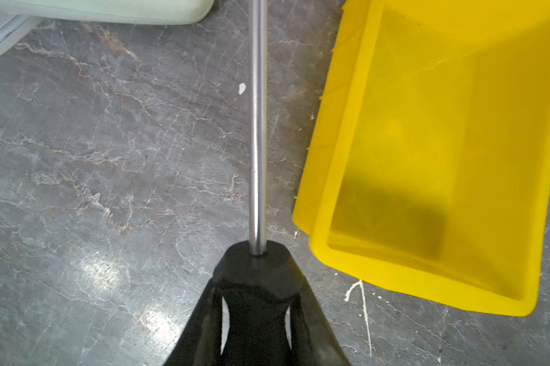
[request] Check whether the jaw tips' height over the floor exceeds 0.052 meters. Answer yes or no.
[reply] Yes
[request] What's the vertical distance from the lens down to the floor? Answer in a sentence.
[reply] The camera is 0.225 meters above the floor.
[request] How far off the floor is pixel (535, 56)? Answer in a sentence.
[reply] Measured up from the floor, pixel (535, 56) is at 0.058 meters.
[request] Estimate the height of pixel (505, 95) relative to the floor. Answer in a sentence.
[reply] Measured up from the floor, pixel (505, 95) is at 0.039 meters.
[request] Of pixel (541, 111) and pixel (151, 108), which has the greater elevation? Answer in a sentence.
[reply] The one that's higher is pixel (541, 111).
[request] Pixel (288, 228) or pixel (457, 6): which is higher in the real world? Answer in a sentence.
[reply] The one that's higher is pixel (457, 6).
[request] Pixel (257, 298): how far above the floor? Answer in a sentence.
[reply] Measured up from the floor, pixel (257, 298) is at 0.154 meters.
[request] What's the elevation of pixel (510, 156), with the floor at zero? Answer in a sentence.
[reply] Relative to the floor, the height of pixel (510, 156) is 0.051 meters.
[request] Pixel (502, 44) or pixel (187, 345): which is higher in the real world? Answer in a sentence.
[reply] Of pixel (502, 44) and pixel (187, 345), pixel (187, 345) is higher.
